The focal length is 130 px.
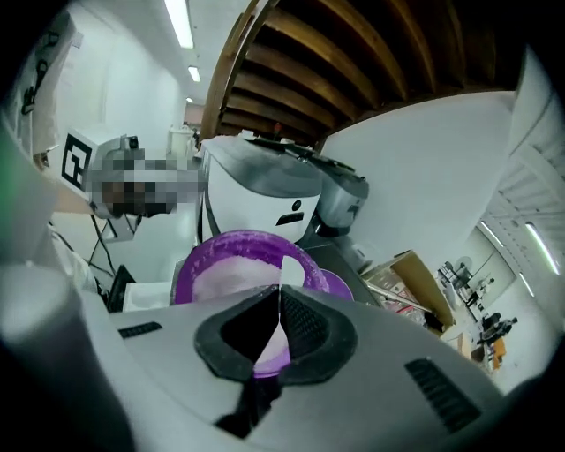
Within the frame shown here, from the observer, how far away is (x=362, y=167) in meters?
1.17

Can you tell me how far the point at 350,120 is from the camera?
3.650 feet

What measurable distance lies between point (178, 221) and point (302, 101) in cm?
187.4

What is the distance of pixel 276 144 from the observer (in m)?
0.48

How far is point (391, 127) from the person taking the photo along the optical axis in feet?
2.73

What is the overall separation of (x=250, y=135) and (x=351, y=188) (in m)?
0.75

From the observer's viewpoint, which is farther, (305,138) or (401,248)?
(305,138)

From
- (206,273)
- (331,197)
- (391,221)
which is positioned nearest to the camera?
(206,273)

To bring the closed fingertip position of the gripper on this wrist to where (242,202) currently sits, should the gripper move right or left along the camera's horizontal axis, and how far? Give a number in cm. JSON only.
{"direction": "left", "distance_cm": 12.3}

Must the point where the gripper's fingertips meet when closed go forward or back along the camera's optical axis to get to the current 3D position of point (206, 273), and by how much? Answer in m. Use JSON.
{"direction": "forward", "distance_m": 0.045}

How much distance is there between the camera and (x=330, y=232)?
41.12 inches

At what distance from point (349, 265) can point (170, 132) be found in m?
4.79

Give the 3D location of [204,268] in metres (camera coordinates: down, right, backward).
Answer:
(0.060, -0.098, -0.150)

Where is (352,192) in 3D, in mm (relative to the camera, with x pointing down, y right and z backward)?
(-199, 495, -858)

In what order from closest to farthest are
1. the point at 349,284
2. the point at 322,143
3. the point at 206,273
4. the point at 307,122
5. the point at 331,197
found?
the point at 206,273
the point at 349,284
the point at 331,197
the point at 307,122
the point at 322,143

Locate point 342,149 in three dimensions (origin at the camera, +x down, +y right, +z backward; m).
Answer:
(-0.811, 0.681, -1.327)

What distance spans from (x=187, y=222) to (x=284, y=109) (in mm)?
1692

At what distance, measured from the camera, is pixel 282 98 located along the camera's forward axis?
929 mm

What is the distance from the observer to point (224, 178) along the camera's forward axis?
415 millimetres

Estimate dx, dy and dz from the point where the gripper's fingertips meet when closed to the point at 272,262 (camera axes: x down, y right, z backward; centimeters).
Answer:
(1.4, -0.8, -10.5)

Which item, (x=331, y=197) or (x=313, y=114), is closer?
(x=331, y=197)

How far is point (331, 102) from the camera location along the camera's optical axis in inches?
35.45

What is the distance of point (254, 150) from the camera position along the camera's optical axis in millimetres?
434

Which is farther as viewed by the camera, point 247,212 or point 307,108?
point 307,108

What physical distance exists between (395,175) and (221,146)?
131.4 cm

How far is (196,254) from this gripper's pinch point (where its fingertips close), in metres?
0.10

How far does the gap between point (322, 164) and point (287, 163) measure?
0.57m
